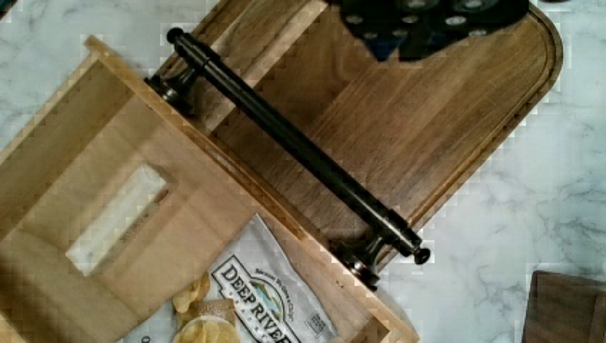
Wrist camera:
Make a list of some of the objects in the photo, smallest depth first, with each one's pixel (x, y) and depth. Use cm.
1. chip bag: [272, 302]; 39.4 cm
2. white rectangular block: [140, 189]; 41.5 cm
3. wooden cutting board: [412, 133]; 43.1 cm
4. wooden drawer box: [105, 120]; 45.0 cm

